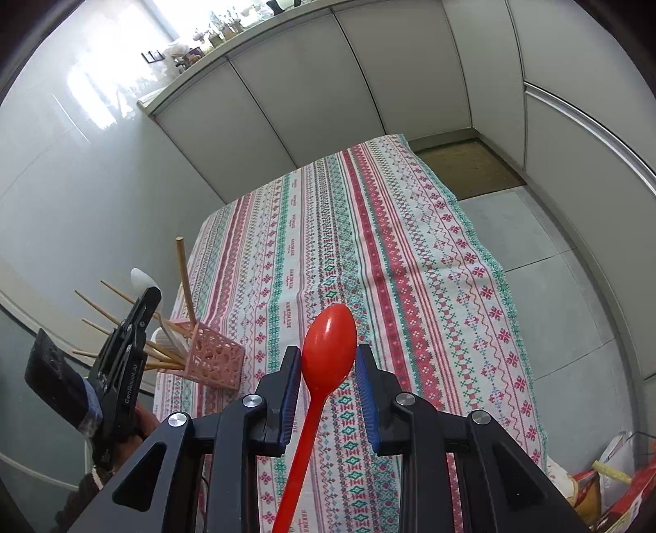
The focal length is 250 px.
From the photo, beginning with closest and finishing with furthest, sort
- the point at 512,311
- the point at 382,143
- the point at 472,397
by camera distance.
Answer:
the point at 472,397, the point at 512,311, the point at 382,143

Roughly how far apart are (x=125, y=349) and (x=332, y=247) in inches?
12.81

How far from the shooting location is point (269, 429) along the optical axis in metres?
0.071

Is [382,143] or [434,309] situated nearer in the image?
[434,309]

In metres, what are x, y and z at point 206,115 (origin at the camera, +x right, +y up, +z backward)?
(-0.488, 0.686, -0.743)

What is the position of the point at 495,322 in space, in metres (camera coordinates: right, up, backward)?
(0.187, -0.039, -0.238)

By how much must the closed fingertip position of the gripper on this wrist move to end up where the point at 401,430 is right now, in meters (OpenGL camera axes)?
(0.022, -0.009, 0.059)

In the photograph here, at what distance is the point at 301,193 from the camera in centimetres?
53.1

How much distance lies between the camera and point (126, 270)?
1.836 ft

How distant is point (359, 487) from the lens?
0.681ft

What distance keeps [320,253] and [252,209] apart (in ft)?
0.926

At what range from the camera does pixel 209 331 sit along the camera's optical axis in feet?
0.994

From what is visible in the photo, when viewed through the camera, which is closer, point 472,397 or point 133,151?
point 472,397

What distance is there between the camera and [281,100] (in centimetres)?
74.5

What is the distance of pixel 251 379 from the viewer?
1.079 ft

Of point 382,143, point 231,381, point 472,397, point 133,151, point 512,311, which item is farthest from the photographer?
point 133,151

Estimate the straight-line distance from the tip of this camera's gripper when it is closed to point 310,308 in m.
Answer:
0.225

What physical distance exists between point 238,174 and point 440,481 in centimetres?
119.2

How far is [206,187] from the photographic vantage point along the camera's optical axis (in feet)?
3.284

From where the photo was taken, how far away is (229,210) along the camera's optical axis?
0.638 meters

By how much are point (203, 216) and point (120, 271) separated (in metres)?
0.498

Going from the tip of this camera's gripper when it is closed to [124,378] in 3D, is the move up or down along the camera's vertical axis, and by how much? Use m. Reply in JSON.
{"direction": "down", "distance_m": 0.033}

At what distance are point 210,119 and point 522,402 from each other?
3.899 feet

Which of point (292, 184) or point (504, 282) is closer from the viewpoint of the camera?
point (504, 282)

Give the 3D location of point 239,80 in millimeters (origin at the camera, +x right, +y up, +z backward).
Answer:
(-329, 762, -648)

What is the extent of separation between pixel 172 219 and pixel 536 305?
118.0 cm

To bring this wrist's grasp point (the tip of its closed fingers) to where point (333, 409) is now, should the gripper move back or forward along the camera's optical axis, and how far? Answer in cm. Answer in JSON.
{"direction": "forward", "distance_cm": 13.9}
